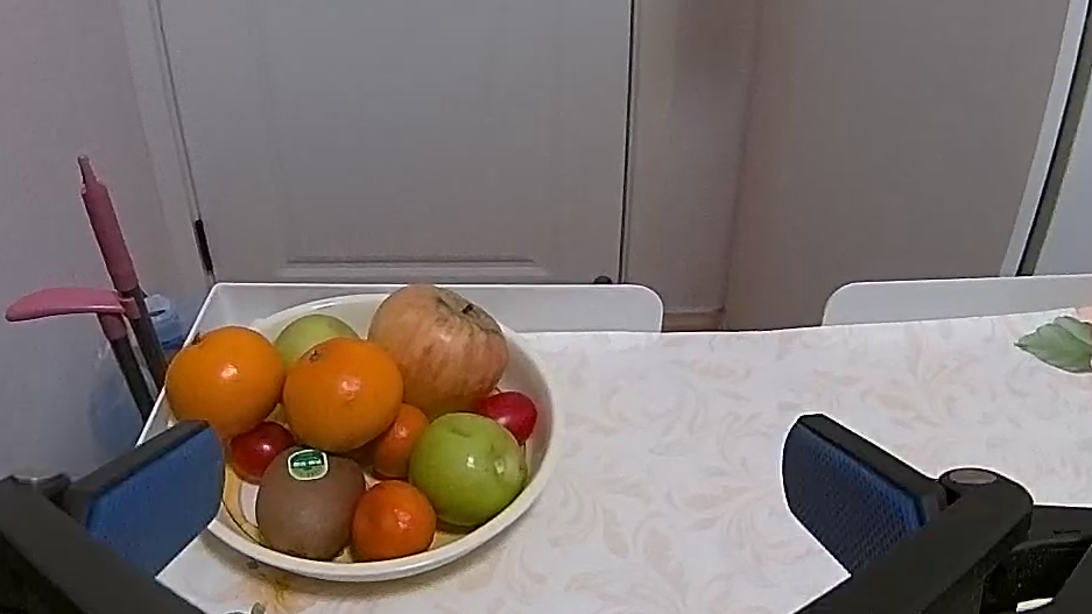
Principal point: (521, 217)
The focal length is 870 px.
**Tell me the coordinates of the kiwi in the camera's frame of reference, where the axes are x right, y down, z forward, in millimeters.**
(-88, 122, 366)

